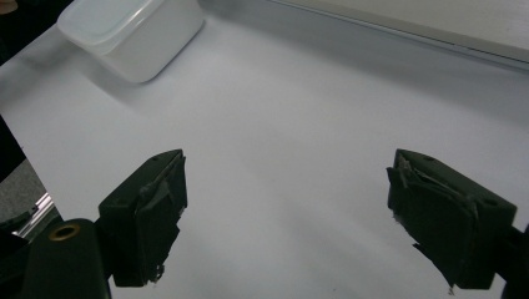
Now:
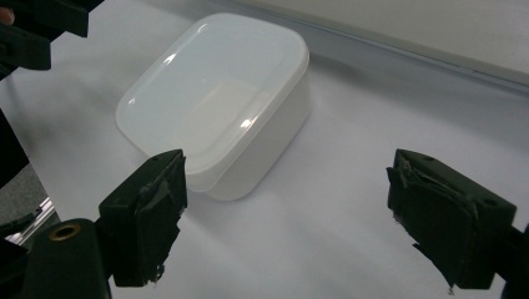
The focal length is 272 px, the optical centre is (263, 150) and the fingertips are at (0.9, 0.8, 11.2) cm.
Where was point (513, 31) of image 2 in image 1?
[507, 7]
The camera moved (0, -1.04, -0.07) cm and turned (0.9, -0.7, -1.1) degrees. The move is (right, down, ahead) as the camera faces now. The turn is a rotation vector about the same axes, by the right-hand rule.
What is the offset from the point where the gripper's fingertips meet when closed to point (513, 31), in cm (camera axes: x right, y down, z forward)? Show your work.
Same point in image 1: (507, 7)
Lens distortion: small
Corrected for the turn = (507, 7) rotated by (-0.9, 0.7, 1.1) degrees = (514, 16)
Parallax in y = 16 − 31 = -15 px
Pixels from centre = 16 − 150 = -134 px
Depth = (focal length × move down − pixels from centre × move ahead) / parallax = (272 × (-1.04) − (-134) × (-0.07)) / (-15) = (-282.88 − 9.38) / (-15) = -292.26 / (-15) = 19.5 cm
Right of the camera ≈ 18.1 cm
Down from the camera ≈ -8.6 cm
From the fingertips = (right, down, depth) − fingertips = (18.1, -8.6, 19.5) − (0.9, 0.8, 11.2) = (17.2, -9.4, 8.3) cm
Between the fingers? no
